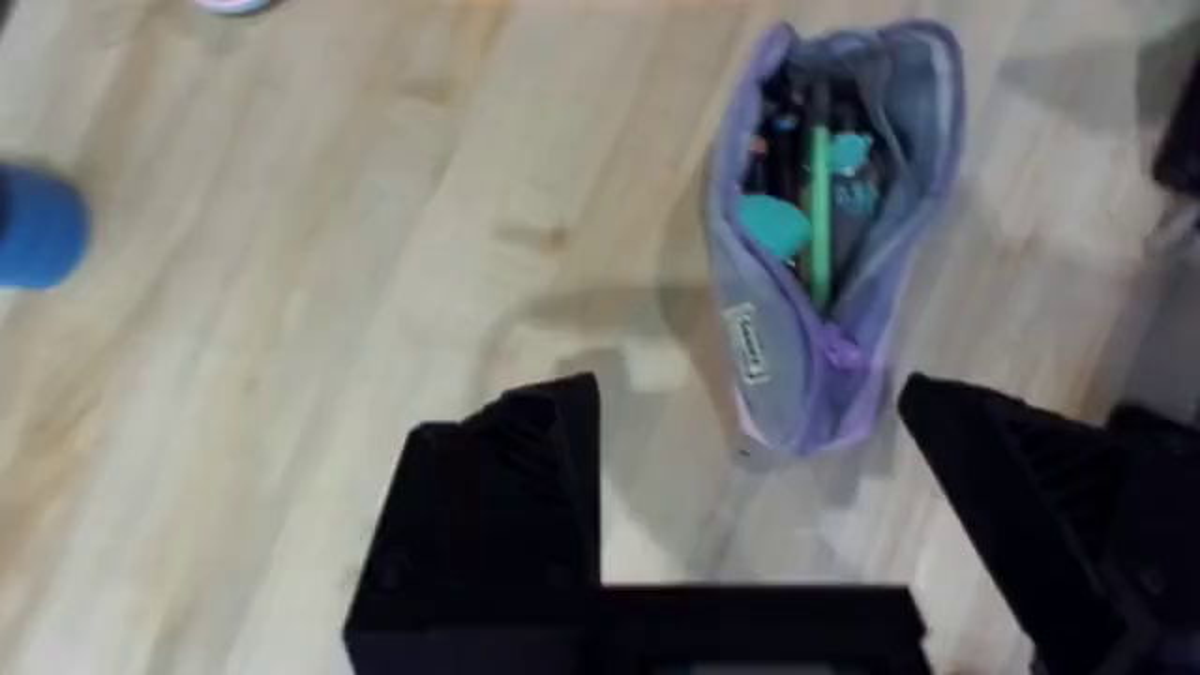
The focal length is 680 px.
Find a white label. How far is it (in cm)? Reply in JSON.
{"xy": [739, 315], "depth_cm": 34.6}
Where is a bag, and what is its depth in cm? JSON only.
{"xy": [810, 355], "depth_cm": 30.6}
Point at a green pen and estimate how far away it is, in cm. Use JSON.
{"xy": [818, 162], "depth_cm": 35.5}
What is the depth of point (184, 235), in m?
0.430
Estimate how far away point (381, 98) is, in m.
0.424
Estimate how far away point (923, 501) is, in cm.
38.1
